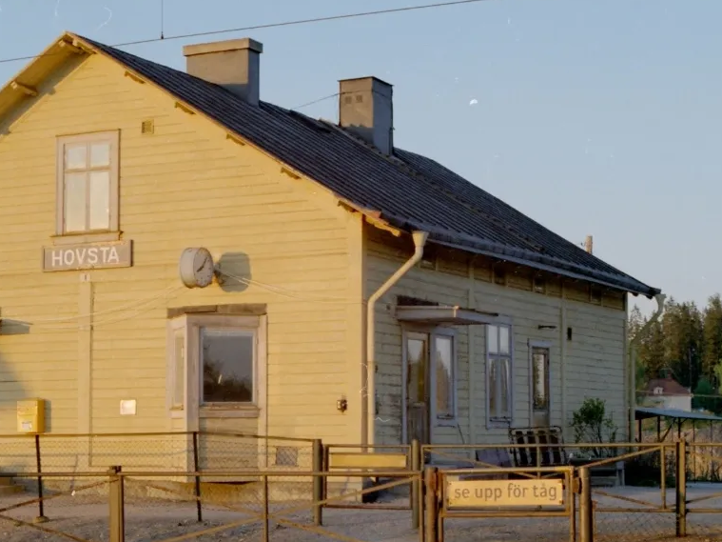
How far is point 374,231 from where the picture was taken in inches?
813

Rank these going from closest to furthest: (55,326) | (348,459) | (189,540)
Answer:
(189,540) < (348,459) < (55,326)

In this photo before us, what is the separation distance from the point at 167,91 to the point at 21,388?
5496mm

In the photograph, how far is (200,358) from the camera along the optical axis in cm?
2119

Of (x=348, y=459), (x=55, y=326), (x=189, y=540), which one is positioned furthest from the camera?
(x=55, y=326)

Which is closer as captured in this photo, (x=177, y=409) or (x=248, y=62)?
(x=177, y=409)

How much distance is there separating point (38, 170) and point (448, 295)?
23.3 ft

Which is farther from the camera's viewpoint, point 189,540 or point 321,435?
point 321,435

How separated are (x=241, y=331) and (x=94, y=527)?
4344 millimetres

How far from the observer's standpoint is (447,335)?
22.8m

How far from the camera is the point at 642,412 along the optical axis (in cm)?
3332

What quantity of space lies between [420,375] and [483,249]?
234cm

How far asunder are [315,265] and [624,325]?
11.9 m

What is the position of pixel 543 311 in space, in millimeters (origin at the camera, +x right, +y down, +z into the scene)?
(3477, 781, 26635)

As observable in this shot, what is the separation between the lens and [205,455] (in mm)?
20823

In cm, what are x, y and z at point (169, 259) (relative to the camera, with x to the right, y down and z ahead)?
(-300, -18, 2176)

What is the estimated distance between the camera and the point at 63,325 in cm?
2252

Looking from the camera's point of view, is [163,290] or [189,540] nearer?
[189,540]

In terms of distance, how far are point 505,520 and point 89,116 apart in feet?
31.8

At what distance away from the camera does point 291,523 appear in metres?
13.5

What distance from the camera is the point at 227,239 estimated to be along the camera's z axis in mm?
21377

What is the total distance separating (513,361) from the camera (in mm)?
25197

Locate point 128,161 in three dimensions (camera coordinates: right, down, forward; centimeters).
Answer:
(-372, -175, 2229)
